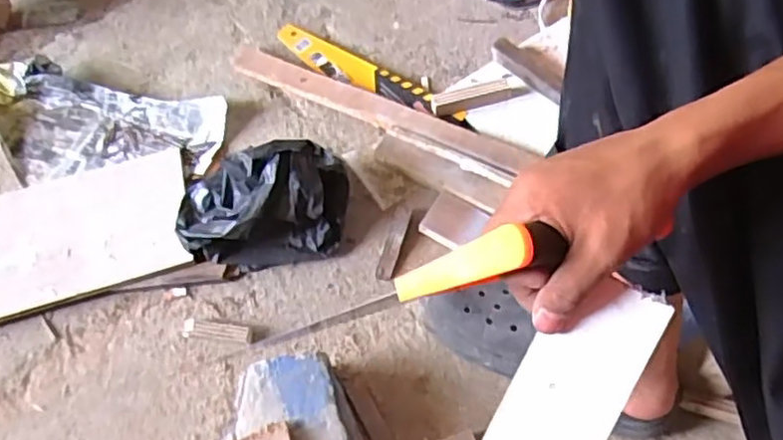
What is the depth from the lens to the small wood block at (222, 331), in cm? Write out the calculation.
Opposite edges: (183, 326), (253, 336)
True span across the line of sight ≈ 7.8 cm
Apparent span = √((253 - 183)² + (336 - 326)²) = 71 px
Focal length ≈ 670 px
Distance = focal length · true span / apparent span = 670 · 7.8 / 71 = 73.6 cm
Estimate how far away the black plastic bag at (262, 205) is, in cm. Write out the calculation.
Opposite edges: (180, 205), (347, 205)
True span across the line of sight ≈ 19.6 cm
Apparent span = 347 - 180 = 167 px
Distance = focal length · true span / apparent span = 670 · 19.6 / 167 = 78.6 cm
